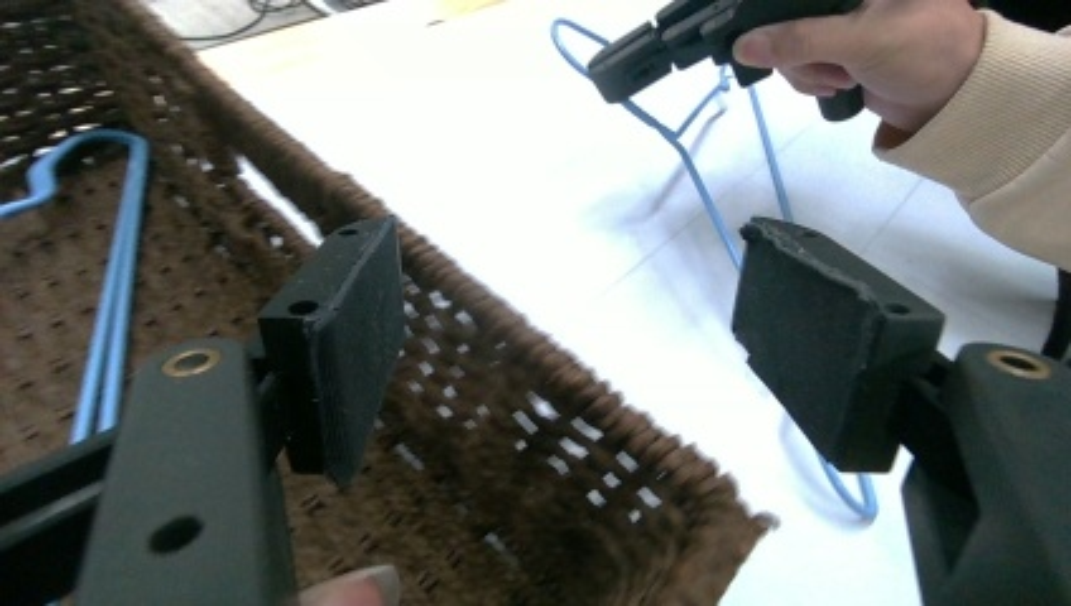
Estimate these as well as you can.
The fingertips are 15 centimeters off the table.
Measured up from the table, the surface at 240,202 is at 6 centimeters.
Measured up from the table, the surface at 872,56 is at 12 centimeters.
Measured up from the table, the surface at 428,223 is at 0 centimeters.
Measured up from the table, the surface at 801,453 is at 0 centimeters.
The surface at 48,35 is 7 centimeters above the table.
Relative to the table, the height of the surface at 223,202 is 5 centimeters.
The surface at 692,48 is 11 centimeters above the table.
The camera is 23 centimeters above the table.
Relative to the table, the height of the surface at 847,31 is 13 centimeters.
